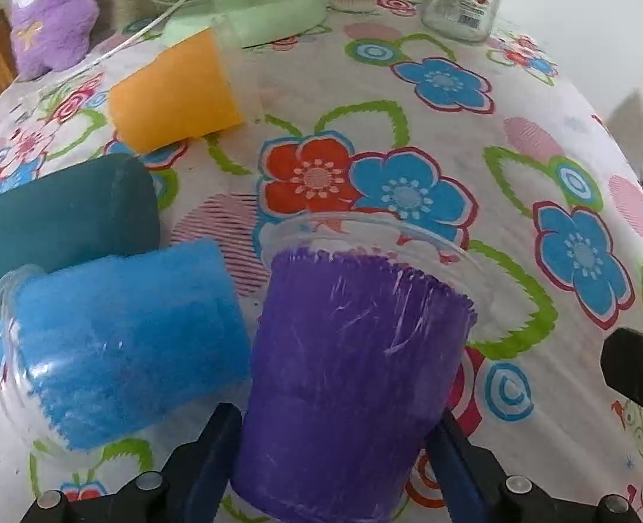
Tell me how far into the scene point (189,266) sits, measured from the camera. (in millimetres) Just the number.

107

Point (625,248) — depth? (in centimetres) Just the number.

18.2

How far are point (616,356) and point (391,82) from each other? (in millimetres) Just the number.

242

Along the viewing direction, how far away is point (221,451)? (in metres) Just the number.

0.086

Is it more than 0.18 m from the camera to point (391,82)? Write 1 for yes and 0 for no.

1

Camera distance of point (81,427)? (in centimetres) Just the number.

8.2

